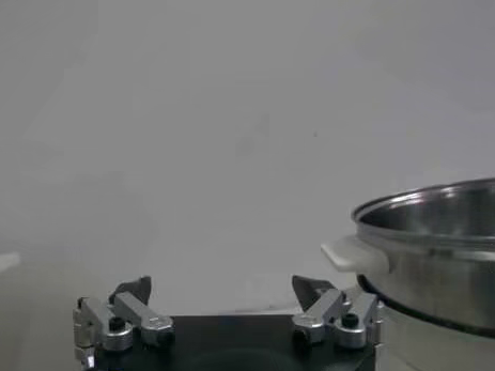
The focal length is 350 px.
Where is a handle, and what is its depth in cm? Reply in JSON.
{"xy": [356, 257], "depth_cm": 32.4}
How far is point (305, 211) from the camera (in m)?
0.676
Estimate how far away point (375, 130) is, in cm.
65.4
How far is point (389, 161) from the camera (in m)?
0.658
